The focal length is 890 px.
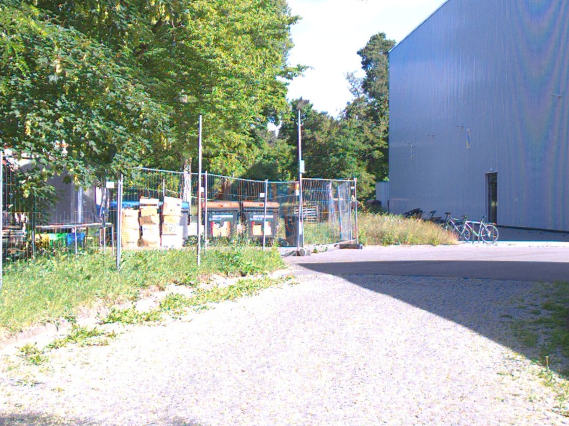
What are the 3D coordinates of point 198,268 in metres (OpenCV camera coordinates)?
(-1.56, 0.97, 16.18)

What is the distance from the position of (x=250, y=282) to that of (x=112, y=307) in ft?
14.8

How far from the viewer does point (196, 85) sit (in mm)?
29850

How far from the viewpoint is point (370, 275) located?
17.5m

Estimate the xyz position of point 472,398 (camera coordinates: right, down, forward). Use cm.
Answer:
(144, 136, 691)

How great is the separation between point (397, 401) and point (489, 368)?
178cm

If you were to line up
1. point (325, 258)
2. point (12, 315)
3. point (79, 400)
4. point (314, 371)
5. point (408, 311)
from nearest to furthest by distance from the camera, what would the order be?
point (79, 400) < point (314, 371) < point (12, 315) < point (408, 311) < point (325, 258)

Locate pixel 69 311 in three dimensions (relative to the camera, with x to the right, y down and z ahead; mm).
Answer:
(-2705, 1178, 11140)

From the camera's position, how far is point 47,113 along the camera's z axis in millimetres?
11657

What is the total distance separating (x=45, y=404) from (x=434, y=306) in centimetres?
730

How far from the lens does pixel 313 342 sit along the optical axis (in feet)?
31.2

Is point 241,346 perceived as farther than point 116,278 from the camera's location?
No

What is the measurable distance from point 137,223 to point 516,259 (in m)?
12.4

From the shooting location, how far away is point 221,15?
85.1 ft

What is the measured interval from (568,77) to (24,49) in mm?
32921

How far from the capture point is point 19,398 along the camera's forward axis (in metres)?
6.79

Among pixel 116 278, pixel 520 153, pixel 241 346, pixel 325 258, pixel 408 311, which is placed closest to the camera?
pixel 241 346

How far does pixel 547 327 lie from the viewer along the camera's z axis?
11341mm

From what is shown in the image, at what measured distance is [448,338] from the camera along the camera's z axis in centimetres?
989

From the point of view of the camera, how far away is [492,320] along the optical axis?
11.5 metres

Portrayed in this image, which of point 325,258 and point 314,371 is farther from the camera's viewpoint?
point 325,258

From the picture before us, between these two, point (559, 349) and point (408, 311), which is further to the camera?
point (408, 311)

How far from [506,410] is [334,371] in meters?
1.68
